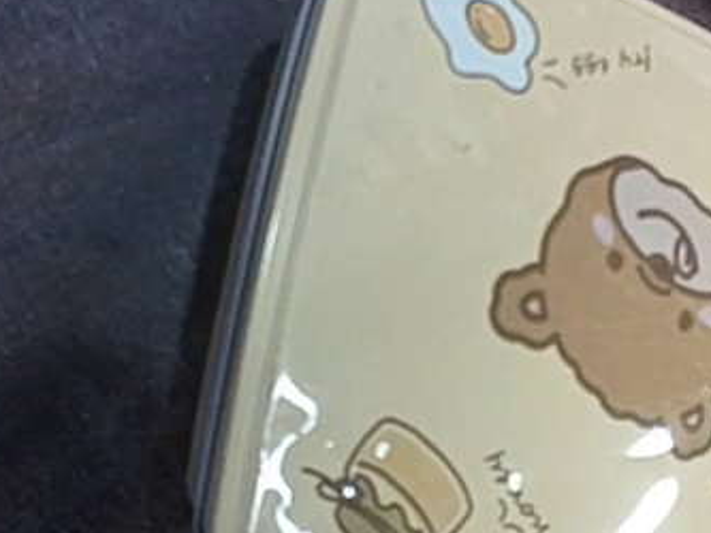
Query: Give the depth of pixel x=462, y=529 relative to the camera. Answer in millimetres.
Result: Depth: 99 millimetres.
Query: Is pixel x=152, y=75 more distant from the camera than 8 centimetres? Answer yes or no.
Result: Yes.
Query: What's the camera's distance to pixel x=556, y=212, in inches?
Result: The depth is 4.4 inches.
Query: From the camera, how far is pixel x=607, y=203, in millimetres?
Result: Looks like 115 millimetres.
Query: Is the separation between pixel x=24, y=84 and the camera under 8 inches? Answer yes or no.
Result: Yes.
